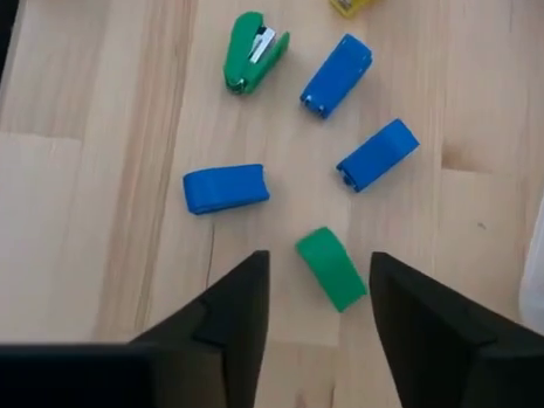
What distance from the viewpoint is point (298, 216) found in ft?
0.637

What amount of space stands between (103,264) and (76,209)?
0.102 feet

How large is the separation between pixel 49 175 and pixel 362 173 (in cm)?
15.7

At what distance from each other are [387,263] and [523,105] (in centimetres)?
17.1

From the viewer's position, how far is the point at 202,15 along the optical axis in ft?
0.684

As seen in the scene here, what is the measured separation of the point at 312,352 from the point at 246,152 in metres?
0.106

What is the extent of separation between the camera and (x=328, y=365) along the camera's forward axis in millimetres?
184

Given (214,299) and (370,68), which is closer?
(214,299)

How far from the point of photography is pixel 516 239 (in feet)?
0.633

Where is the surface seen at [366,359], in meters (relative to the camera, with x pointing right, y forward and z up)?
(0.047, 0.185, -0.077)

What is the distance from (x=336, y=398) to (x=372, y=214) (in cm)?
9.2

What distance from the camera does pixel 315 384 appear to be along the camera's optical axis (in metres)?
0.183

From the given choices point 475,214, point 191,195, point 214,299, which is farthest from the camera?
point 475,214

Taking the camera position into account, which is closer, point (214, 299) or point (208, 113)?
point (214, 299)

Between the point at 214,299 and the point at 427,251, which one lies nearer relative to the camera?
the point at 214,299

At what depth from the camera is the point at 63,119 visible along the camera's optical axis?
200 millimetres

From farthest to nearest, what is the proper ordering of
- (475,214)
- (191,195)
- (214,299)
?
1. (475,214)
2. (191,195)
3. (214,299)

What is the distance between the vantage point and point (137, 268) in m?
0.190

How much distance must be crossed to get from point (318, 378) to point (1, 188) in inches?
7.25

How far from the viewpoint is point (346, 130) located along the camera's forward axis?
0.200 meters

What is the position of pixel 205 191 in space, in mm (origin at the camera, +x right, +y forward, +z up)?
(-30, 172, 6)

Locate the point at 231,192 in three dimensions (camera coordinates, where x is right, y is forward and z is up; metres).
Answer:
(-0.019, 0.175, 0.005)

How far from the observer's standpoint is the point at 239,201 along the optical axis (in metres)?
0.178
